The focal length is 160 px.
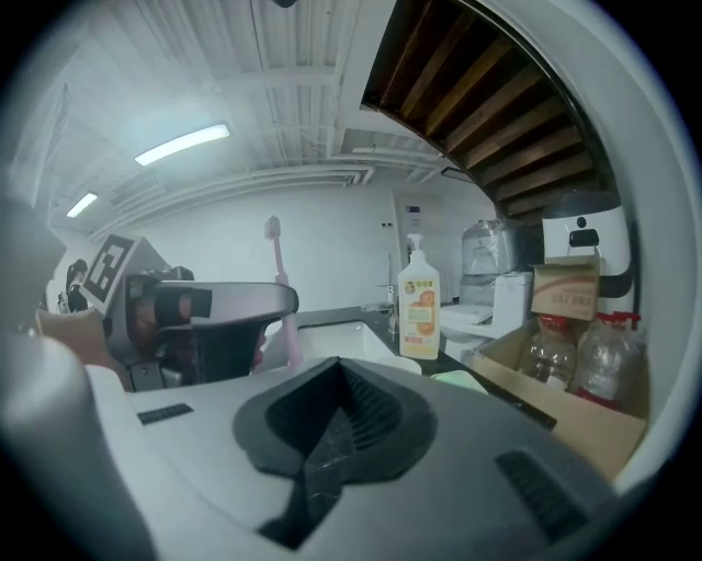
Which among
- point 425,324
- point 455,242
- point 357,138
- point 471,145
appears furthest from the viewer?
point 455,242

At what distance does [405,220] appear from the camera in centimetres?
262.8

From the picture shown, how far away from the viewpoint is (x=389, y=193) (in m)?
2.58

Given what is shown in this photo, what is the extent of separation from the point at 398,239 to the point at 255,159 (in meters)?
2.46

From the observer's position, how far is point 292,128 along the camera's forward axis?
1.35m

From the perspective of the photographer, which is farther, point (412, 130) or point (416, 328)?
point (412, 130)

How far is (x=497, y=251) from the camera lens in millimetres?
1007

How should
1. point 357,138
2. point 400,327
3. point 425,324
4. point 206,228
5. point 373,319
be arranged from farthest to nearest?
point 206,228 → point 357,138 → point 373,319 → point 400,327 → point 425,324

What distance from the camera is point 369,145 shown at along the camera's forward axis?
1911 millimetres

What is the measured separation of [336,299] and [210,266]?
200.7cm

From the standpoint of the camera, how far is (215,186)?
178.5 cm

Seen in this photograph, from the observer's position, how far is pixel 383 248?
2.55m

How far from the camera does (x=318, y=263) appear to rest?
237.5 centimetres

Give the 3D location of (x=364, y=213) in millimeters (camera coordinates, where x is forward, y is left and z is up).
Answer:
(2498, -248, 1036)

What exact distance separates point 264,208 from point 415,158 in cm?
236.6

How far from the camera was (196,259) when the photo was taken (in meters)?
2.04

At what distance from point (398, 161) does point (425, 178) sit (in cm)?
77.9

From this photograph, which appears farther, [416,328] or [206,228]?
[206,228]

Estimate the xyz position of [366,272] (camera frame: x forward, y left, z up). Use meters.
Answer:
(2.499, -0.272, 0.101)

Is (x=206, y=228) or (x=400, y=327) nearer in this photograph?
(x=400, y=327)

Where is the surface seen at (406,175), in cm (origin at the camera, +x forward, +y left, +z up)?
(260.1, -102.6, 184.4)

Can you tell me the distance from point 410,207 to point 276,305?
3043 mm

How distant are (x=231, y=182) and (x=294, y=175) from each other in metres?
0.89
